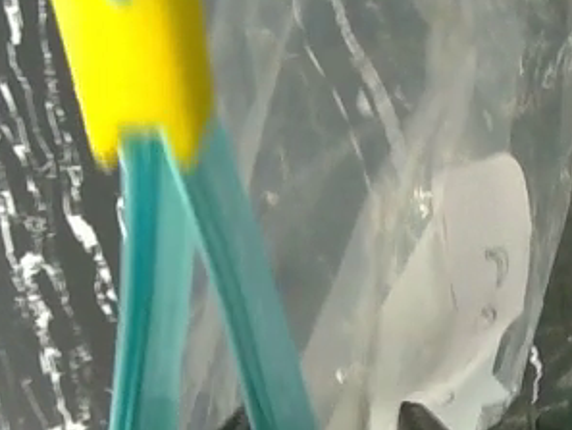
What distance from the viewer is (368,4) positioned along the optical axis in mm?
243

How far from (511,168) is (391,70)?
0.051 m

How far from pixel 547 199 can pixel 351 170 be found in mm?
67

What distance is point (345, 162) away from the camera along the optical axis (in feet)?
0.828

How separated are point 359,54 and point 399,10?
0.064 ft

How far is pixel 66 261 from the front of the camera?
44.1 cm

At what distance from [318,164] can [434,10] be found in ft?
0.203

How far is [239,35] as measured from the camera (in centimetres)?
28.1

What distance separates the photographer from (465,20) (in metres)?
0.218

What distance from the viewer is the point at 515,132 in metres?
0.211

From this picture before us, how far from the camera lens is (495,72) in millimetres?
213

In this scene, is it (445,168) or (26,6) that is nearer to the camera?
(445,168)

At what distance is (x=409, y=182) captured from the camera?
23.0 cm

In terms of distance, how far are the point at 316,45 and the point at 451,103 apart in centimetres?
5.6

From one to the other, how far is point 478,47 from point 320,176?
0.069 meters

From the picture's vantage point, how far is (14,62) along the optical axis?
1.415 ft

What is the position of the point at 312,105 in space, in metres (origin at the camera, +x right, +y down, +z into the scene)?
(0.009, -0.036, 0.259)

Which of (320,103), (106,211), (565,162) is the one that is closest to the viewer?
(565,162)

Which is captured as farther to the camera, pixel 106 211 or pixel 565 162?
pixel 106 211

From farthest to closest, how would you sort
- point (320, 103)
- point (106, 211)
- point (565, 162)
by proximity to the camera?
point (106, 211)
point (320, 103)
point (565, 162)

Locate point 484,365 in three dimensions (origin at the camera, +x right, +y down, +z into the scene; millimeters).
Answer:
(61, 46, 223)

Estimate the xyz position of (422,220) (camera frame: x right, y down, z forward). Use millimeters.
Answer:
(40, 2, 221)
